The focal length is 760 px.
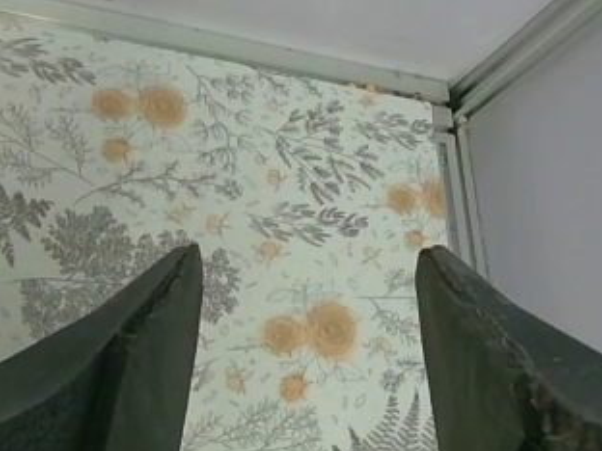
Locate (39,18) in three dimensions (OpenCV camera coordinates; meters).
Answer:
(-0.206, -0.164, 0.585)

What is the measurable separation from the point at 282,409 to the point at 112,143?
0.768ft

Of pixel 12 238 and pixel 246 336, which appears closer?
pixel 12 238

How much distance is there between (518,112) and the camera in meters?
0.700

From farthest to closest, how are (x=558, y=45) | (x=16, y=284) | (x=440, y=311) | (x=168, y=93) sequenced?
(x=558, y=45) → (x=168, y=93) → (x=16, y=284) → (x=440, y=311)

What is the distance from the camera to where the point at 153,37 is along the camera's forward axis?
2.042 feet

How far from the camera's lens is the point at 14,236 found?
1.707 ft

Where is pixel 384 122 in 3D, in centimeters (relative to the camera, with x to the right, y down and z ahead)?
(7.7, -9.5, 68.8)

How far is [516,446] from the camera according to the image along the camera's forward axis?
7.9 cm

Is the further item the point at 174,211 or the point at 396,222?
the point at 396,222

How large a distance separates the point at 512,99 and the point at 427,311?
2.012 feet

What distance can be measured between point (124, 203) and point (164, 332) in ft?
1.511

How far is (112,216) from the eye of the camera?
553 mm

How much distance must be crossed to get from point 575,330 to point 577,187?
11.7 cm

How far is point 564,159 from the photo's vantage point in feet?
2.101

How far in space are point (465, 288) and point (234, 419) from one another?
448 mm

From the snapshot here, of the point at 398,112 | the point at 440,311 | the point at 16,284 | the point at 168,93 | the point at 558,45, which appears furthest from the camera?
the point at 398,112

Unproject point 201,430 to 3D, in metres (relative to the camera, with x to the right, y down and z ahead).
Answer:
(-0.067, 0.139, 0.527)

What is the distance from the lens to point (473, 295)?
0.368 ft

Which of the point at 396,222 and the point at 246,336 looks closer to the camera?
the point at 246,336

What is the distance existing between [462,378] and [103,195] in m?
0.481

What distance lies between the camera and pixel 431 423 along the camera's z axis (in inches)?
23.63

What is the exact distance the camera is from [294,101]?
65.5 centimetres
